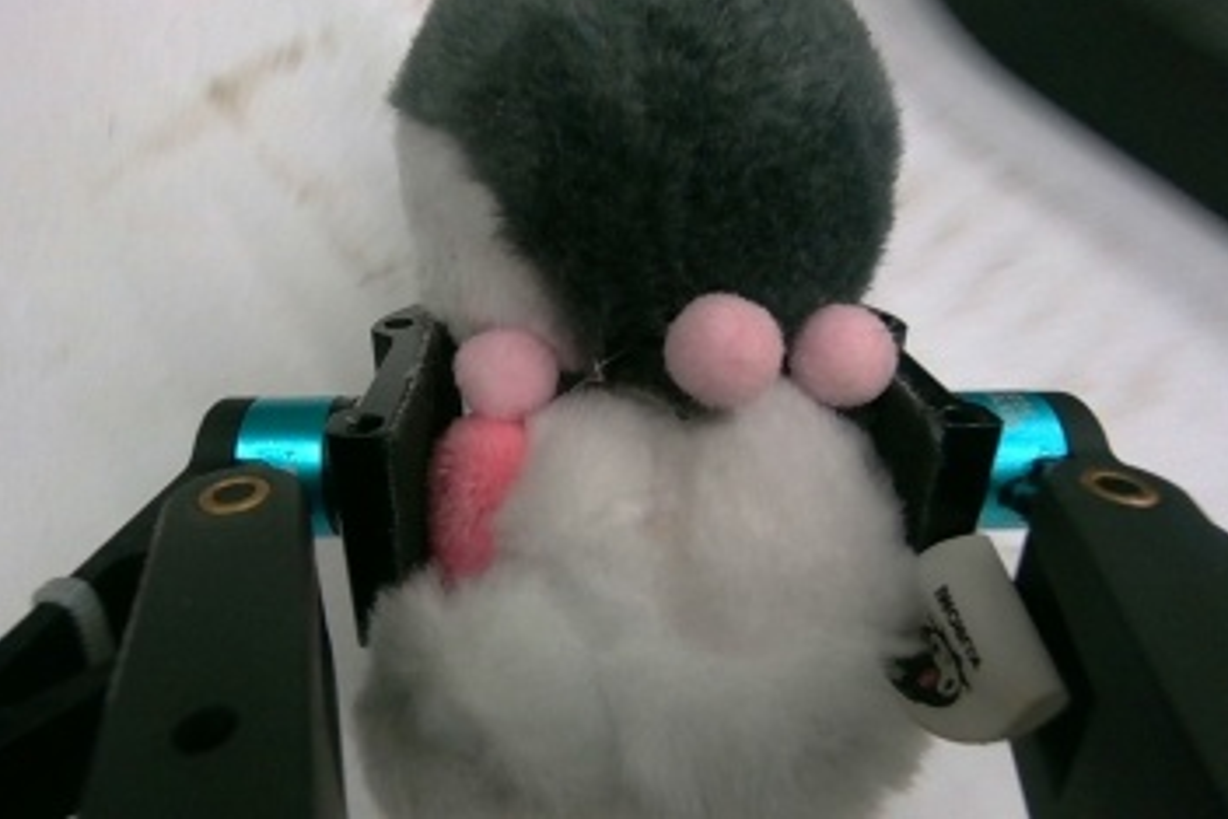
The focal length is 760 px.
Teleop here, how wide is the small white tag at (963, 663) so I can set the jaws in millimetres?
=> 14 mm
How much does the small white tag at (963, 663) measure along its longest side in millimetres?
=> 19 mm
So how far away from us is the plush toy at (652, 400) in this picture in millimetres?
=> 91 mm
